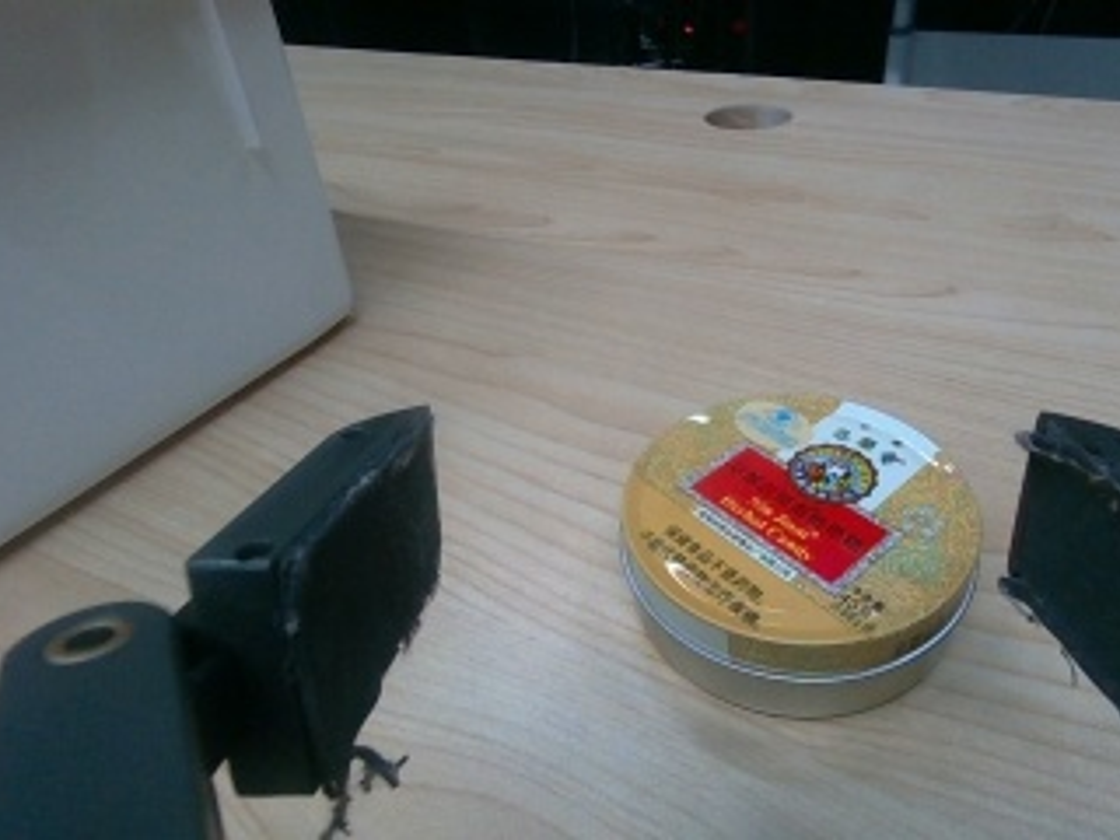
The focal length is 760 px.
1. how wide would u say the round tin is
I need it in centimeters. Round it.
It's about 7 cm across.
2. What's the camera's distance to the round tin in centimeters? Round it.
Around 15 cm.
